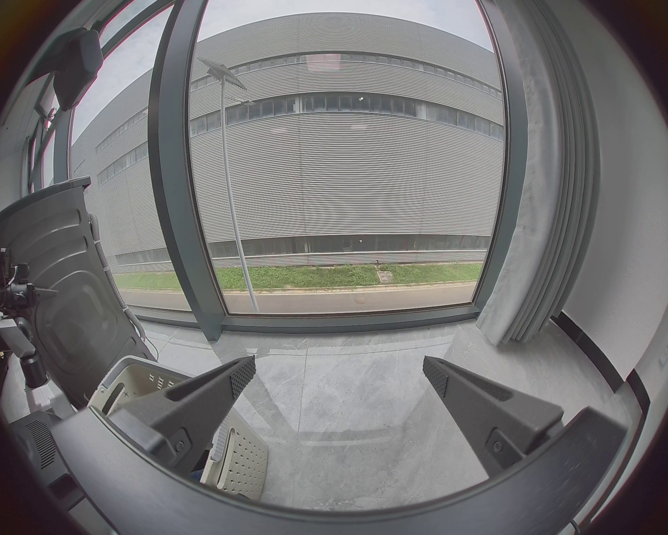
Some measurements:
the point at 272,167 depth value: 60.9 centimetres
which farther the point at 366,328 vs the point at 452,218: The point at 366,328
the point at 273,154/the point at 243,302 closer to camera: The point at 273,154
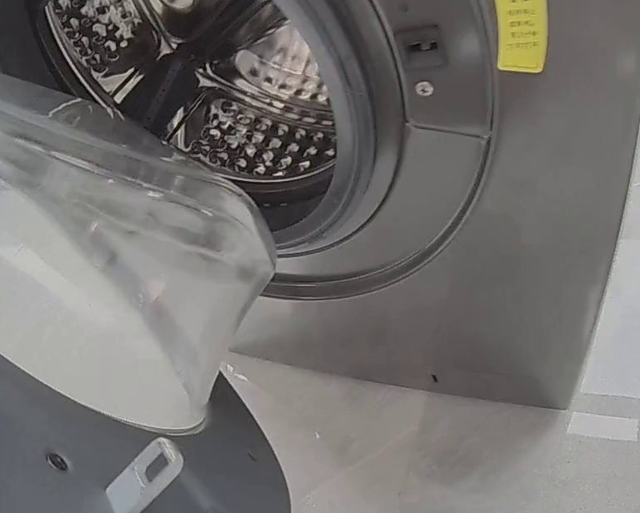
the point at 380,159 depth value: 25.8 centimetres
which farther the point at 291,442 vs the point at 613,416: The point at 291,442
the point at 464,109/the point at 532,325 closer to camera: The point at 464,109
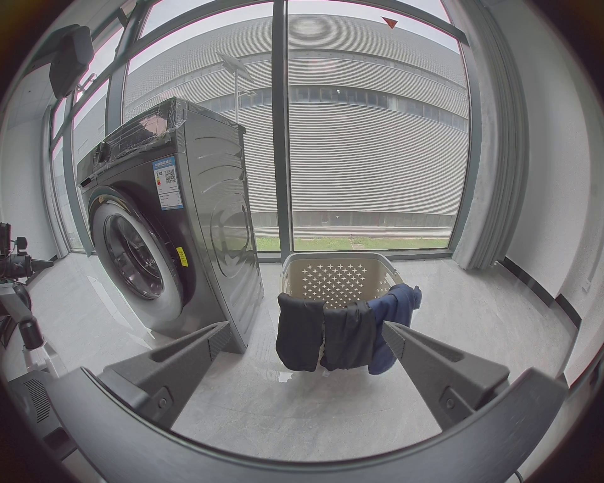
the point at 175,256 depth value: 34.1 centimetres
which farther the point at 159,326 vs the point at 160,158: The point at 159,326
